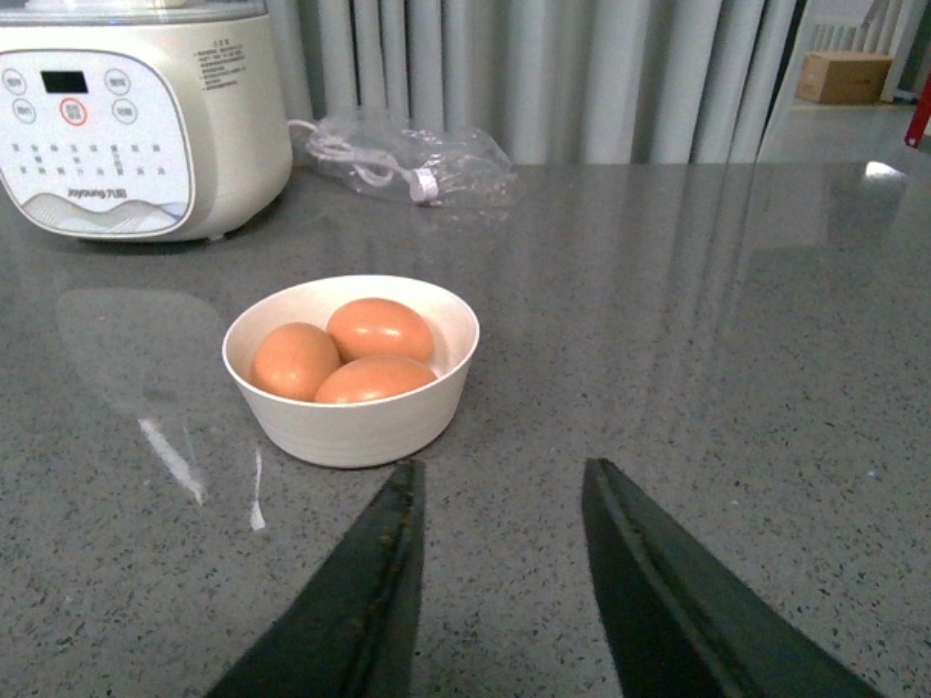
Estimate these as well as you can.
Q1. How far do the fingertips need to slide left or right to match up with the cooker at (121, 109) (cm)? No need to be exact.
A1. Close to 23 cm to the left.

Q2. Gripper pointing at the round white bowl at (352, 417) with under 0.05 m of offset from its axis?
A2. No.

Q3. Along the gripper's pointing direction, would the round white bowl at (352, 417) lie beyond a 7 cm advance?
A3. Yes.

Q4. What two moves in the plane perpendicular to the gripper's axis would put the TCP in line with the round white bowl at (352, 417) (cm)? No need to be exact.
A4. Move 4 cm to the left and 8 cm down.

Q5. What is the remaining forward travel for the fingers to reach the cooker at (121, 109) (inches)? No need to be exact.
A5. Something like 14 in.

